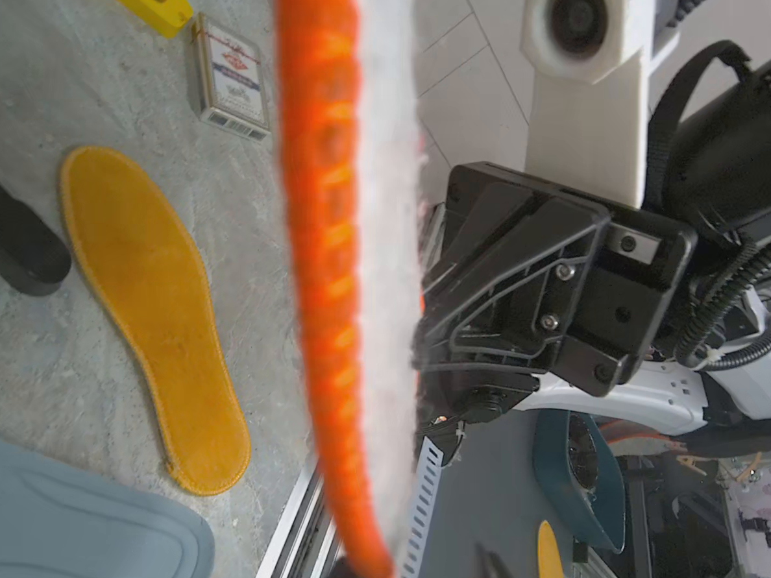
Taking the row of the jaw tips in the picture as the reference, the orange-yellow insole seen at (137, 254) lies above it.
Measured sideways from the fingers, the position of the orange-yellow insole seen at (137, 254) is 19.7 cm to the left.
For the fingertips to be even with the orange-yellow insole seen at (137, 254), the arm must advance 22.8 cm.
